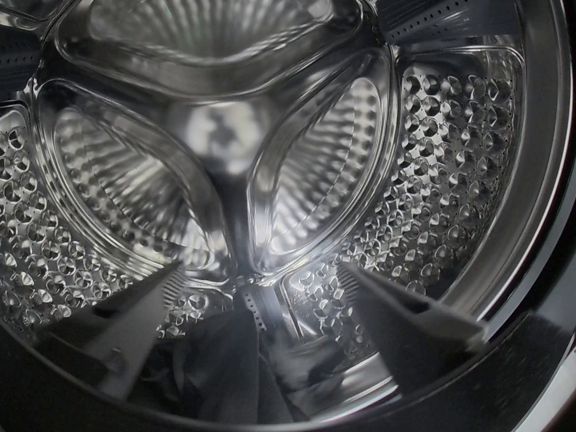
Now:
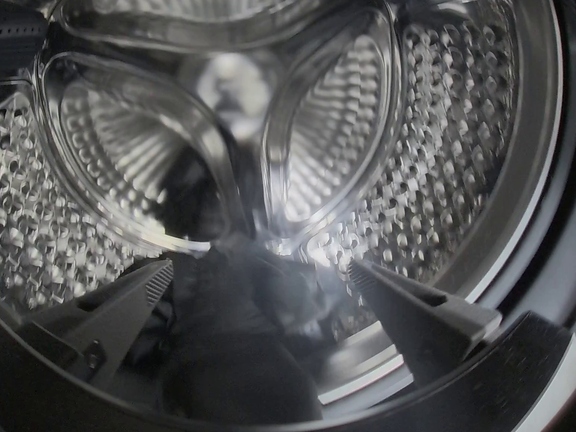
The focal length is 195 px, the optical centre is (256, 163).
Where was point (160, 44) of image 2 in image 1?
[153, 85]
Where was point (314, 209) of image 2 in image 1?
[299, 243]
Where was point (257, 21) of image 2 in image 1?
[251, 63]
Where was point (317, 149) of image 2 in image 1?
[306, 183]
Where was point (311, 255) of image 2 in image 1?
[293, 287]
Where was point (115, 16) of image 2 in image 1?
[110, 46]
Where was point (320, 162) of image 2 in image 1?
[308, 196]
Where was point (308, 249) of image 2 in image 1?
[291, 281]
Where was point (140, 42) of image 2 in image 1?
[133, 79]
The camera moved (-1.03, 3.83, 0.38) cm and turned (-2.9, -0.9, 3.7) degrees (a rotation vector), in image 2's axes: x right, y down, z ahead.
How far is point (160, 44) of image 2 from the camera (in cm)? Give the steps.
In image 1: (153, 85)
Lens distortion: too large to triangulate
Depth: about 16.9 cm
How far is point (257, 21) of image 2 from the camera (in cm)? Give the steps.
In image 1: (251, 63)
Lens distortion: too large to triangulate
Depth: about 17.7 cm
